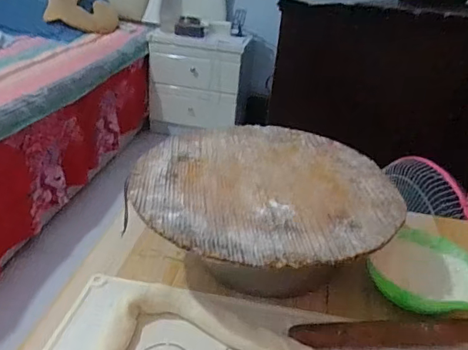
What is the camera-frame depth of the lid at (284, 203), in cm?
60.9
